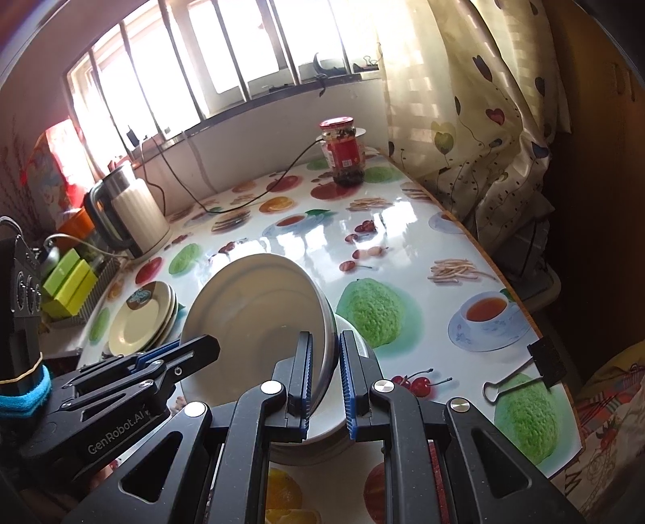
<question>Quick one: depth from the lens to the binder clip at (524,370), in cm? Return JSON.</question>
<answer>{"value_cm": 15.9}</answer>
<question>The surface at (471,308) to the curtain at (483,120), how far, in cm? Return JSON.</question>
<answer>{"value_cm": 48.8}</answer>
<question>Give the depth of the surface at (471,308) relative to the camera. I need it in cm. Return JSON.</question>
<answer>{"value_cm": 22.4}</answer>
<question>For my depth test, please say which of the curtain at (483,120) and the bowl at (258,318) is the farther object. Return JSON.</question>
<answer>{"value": "curtain"}</answer>
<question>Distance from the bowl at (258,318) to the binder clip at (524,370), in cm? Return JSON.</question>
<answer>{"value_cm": 23.9}</answer>
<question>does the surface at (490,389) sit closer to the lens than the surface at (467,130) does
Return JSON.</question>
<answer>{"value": true}</answer>
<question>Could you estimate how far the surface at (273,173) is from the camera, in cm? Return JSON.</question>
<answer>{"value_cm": 65.9}</answer>
